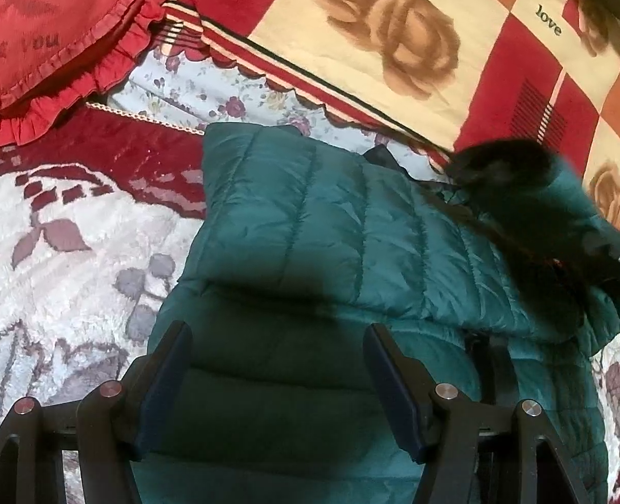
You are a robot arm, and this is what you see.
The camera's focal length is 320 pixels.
- Taking 20 inches as the threshold, is the teal quilted puffer jacket seen at (332, 235) beyond it from the camera?
= no
- Taking 3.4 inches as the threshold, is the surface at (491, 402) beyond it from the camera?
= yes
- Taking 13 inches as the threshold, is the surface at (423, 226) beyond it from the camera?
= no
